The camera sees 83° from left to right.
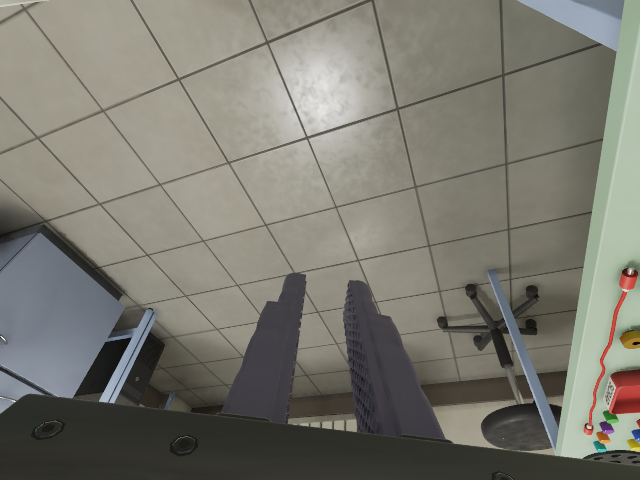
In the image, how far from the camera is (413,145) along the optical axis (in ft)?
3.858

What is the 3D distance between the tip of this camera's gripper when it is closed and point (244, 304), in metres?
1.682

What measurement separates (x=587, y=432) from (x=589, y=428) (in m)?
0.013

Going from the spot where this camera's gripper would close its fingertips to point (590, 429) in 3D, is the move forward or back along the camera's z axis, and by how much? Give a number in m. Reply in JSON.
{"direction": "forward", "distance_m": 0.451}

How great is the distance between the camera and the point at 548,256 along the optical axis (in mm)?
1460

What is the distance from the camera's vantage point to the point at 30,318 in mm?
1343

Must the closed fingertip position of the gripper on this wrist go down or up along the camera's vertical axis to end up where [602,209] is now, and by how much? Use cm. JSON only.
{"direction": "up", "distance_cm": 6.3}

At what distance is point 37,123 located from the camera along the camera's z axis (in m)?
1.216

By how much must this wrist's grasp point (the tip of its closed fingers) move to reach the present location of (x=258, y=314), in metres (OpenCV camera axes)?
(-0.323, 0.356, 1.660)

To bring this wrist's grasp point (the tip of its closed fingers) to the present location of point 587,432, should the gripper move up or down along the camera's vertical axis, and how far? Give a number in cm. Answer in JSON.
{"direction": "down", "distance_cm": 32.4}

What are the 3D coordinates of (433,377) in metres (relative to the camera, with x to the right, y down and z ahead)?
(0.690, 0.836, 2.178)

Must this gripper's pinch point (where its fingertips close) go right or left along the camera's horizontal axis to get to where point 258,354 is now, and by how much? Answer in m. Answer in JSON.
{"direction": "left", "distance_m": 0.023}

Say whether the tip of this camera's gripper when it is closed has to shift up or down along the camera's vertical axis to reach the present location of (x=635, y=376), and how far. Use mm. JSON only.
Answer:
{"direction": "down", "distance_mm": 168}

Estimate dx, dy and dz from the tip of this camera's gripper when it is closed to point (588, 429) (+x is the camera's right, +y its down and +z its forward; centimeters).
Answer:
(49.0, 31.5, 45.2)

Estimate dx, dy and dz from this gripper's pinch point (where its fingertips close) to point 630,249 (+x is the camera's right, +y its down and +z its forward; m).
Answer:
(0.329, -0.022, 0.177)

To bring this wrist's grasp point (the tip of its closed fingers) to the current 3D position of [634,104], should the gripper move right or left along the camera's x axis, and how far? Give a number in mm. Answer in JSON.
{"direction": "right", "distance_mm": 246}

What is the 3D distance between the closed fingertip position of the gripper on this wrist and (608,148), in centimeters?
30.5

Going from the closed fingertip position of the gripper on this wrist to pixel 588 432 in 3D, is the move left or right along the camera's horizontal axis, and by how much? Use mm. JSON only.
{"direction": "right", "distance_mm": 493}
